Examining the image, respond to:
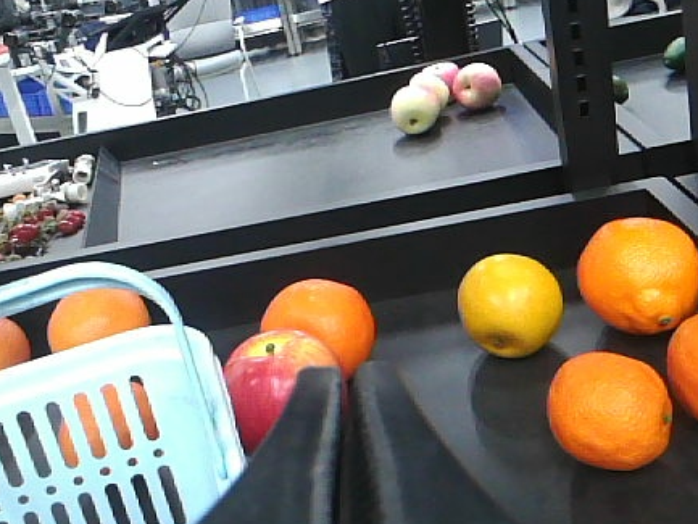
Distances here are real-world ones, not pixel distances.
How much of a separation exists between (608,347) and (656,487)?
0.164 m

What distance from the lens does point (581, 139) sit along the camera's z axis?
77.7 cm

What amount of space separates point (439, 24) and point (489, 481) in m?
1.709

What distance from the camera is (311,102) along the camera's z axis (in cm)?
155.4

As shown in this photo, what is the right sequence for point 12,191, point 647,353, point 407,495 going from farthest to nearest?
point 12,191 > point 647,353 > point 407,495

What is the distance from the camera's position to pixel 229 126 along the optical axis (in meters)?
1.579

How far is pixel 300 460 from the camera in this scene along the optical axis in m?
0.090

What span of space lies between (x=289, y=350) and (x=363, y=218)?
337 mm

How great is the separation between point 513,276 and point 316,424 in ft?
1.791

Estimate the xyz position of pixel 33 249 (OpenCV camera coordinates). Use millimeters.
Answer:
(-466, -19, 1186)

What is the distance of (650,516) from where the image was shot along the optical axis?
47.9 cm

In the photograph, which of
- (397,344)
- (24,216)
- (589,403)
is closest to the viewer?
(589,403)

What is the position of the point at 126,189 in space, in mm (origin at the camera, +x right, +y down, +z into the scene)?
(-394, -128, 1414)

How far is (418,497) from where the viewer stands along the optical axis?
0.265ft

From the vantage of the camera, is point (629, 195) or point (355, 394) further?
point (629, 195)

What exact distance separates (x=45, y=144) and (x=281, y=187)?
0.624 m

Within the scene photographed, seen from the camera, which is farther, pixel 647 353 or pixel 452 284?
pixel 452 284

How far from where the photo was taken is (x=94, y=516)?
1.817 ft

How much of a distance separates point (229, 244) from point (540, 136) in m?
0.535

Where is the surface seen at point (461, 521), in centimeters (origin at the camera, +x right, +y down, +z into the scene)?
(1.0, 2.4, 7.6)

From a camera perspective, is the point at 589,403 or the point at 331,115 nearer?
the point at 589,403

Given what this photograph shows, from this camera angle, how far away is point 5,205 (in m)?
1.338

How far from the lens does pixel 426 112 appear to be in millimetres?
1302
